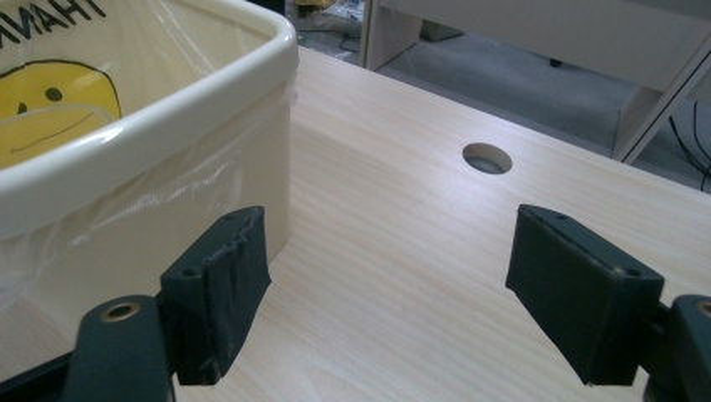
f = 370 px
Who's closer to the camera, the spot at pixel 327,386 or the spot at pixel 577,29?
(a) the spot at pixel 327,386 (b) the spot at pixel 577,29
a
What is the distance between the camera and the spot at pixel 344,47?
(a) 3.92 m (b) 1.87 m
b
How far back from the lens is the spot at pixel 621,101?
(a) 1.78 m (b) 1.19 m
a
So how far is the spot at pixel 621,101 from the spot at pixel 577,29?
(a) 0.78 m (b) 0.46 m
a
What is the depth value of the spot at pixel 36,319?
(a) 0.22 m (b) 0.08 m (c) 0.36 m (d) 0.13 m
a
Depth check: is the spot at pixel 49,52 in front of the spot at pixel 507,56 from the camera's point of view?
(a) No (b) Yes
b
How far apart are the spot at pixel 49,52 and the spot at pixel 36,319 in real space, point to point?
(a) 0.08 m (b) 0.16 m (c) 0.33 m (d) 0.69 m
b
